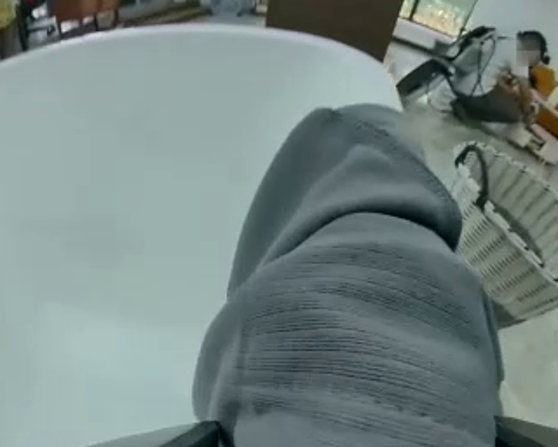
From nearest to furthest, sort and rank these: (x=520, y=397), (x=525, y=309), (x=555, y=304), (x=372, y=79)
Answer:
(x=372, y=79)
(x=555, y=304)
(x=525, y=309)
(x=520, y=397)

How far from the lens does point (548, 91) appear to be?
2.348 metres

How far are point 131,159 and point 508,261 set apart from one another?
0.575 m

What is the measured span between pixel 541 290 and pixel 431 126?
1.591 meters

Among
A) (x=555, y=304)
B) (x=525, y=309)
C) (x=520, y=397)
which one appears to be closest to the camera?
(x=555, y=304)

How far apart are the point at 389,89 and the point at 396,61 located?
3319 millimetres

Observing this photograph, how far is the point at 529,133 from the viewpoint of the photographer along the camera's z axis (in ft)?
5.090

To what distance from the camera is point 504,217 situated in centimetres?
59.4

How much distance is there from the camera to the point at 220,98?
296 mm

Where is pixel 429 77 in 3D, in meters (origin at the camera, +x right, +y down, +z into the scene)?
(0.970, -1.086, 1.648)

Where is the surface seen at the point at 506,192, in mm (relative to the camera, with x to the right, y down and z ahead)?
(607, -124, 579)

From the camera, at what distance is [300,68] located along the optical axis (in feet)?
0.861

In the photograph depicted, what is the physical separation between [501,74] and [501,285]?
1.903 metres

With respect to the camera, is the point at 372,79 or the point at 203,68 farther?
the point at 203,68

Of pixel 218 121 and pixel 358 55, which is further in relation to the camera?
pixel 218 121

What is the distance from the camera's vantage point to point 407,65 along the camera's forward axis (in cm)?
275.5

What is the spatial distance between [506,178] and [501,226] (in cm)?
37.7

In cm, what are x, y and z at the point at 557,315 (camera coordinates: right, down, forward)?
(108.8, 29.7, 64.4)

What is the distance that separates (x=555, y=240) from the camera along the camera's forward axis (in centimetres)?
44.8

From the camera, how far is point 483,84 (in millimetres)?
1488

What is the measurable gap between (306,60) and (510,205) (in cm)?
68.7

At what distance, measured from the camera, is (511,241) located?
317 mm
